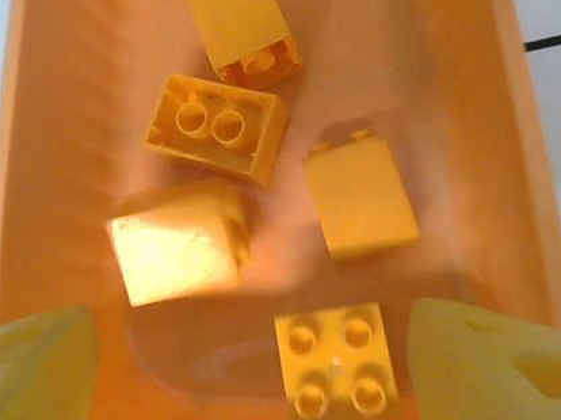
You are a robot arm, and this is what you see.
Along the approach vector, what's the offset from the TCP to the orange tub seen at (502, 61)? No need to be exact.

It's 7 centimeters.

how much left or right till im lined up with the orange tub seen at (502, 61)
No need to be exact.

7 centimeters right to line up with the orange tub seen at (502, 61).

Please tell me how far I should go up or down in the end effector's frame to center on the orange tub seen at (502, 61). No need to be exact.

The TCP, moving up or down in gripper coordinates to center on the orange tub seen at (502, 61), needs to go 3 centimeters up.

